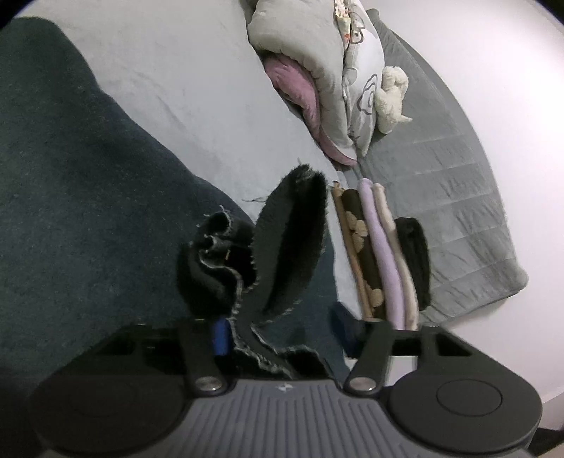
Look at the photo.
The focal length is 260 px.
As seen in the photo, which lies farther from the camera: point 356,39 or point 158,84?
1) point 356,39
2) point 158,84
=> 1
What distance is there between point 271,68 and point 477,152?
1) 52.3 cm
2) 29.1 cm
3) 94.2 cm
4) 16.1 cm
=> 3
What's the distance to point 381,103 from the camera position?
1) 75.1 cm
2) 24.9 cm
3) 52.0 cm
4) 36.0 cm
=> 1
